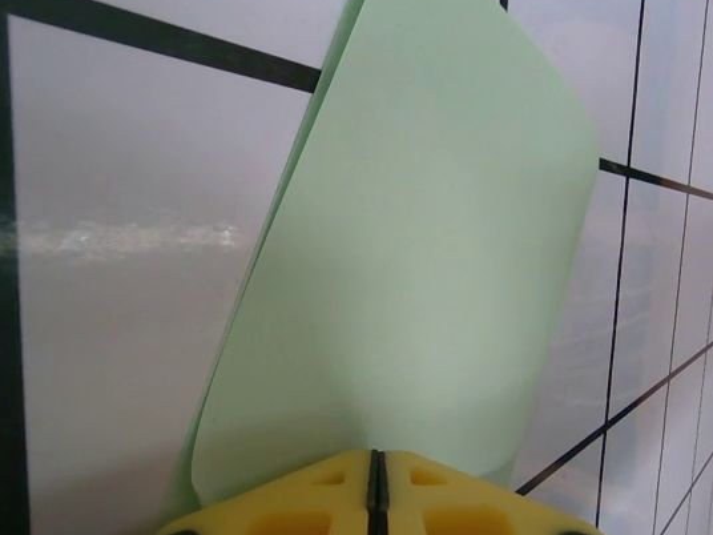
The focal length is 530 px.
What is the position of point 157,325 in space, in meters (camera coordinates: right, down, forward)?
(-0.026, 0.008, 0.068)

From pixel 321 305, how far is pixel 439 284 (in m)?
0.03

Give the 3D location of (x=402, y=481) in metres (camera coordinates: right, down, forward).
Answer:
(0.007, 0.031, 0.076)

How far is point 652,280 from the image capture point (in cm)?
23.4

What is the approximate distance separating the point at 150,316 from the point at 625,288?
193mm

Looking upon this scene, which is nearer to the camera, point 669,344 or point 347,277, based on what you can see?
point 347,277

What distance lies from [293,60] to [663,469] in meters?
0.31

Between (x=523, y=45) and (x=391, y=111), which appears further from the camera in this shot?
(x=523, y=45)

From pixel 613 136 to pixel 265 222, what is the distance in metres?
0.15

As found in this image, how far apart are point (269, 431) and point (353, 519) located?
0.02 m

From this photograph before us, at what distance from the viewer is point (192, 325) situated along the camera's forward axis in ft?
0.24

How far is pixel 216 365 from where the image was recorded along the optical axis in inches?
2.96

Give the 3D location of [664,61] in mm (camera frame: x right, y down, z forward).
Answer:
(128, -85, 216)

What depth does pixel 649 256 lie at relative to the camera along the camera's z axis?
0.745 ft

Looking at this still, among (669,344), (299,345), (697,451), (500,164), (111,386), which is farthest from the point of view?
(697,451)

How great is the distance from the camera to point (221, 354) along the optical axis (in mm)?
76

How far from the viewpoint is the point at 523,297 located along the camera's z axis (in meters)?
0.14

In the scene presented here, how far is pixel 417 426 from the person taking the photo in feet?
0.37

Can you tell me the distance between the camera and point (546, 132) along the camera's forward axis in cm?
14.3

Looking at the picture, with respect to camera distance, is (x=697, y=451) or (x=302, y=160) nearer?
(x=302, y=160)

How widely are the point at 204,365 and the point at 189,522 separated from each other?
0.066ft

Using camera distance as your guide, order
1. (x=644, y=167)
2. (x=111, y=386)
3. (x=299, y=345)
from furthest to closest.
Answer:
(x=644, y=167) → (x=299, y=345) → (x=111, y=386)

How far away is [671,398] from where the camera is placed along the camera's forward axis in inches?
11.16
